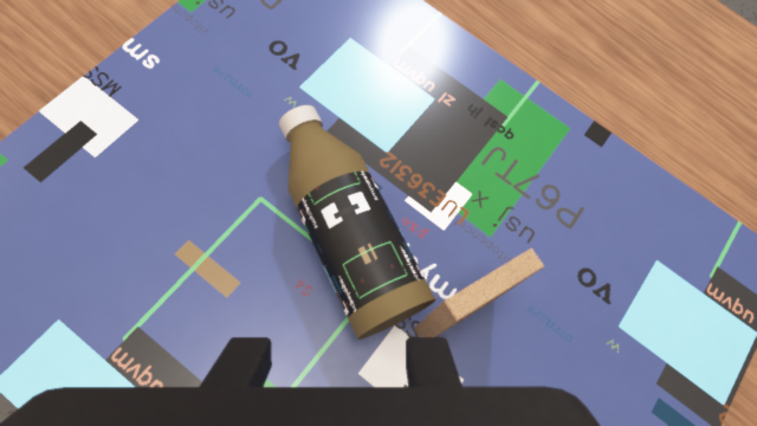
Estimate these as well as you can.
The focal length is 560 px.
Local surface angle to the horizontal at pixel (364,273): 23°
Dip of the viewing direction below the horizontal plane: 68°
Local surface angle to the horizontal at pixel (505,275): 0°
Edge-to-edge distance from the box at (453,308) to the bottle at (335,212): 0.3 inches
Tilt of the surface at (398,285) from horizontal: 8°
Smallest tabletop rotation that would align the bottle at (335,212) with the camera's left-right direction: 64°
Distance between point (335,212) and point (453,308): 4.1 inches
